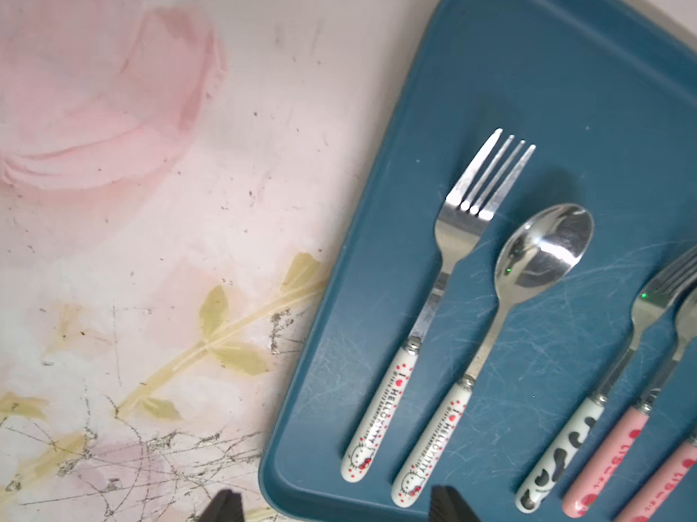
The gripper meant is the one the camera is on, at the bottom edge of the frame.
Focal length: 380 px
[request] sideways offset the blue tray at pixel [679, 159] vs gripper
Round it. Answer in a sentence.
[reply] Lining my fingers up with the blue tray takes a sideways move of 16cm right.
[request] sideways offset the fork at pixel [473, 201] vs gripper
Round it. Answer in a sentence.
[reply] Lining my fingers up with the fork at pixel [473, 201] takes a sideways move of 6cm right.
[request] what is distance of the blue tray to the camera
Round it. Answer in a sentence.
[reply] In this image, the depth of the blue tray is roughly 18cm.
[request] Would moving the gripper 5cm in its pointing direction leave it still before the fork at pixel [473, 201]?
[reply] Yes
